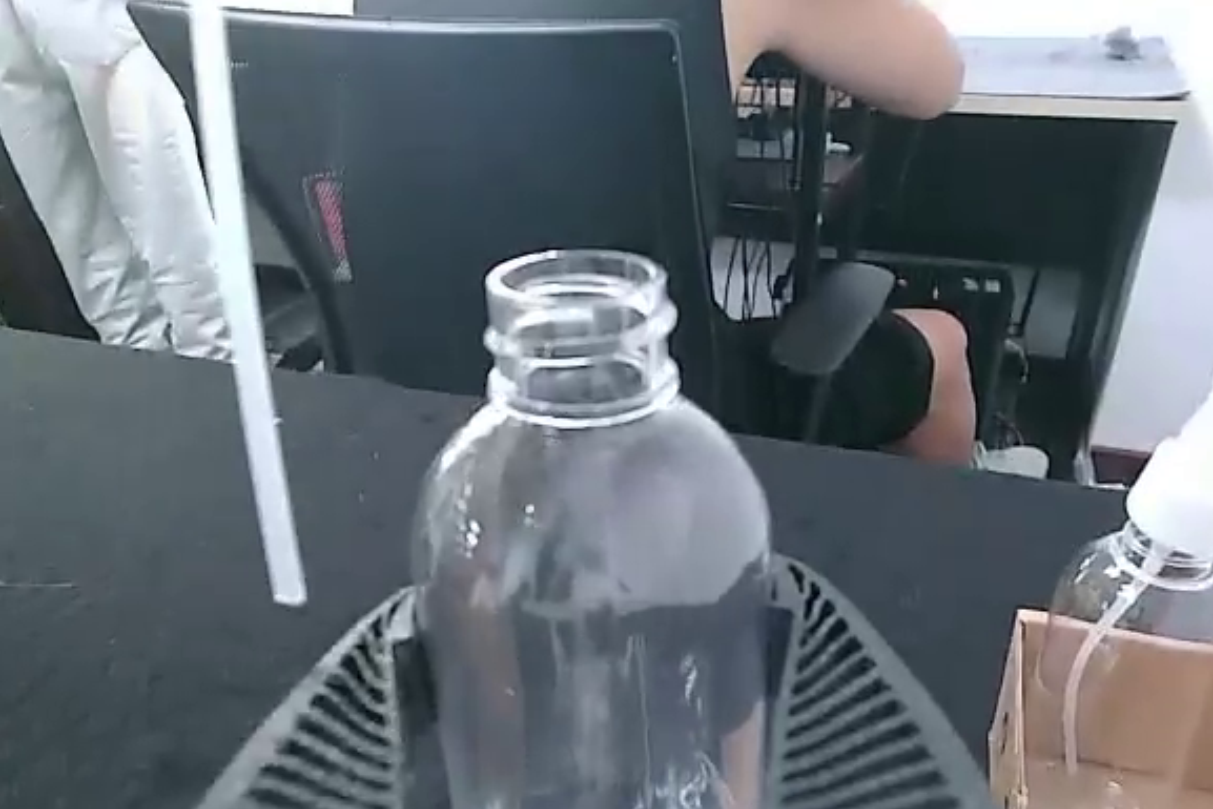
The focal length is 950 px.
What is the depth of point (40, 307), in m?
1.64
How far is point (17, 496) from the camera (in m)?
0.41
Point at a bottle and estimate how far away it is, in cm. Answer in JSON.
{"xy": [593, 524], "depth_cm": 12.8}
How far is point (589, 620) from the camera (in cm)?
13.0
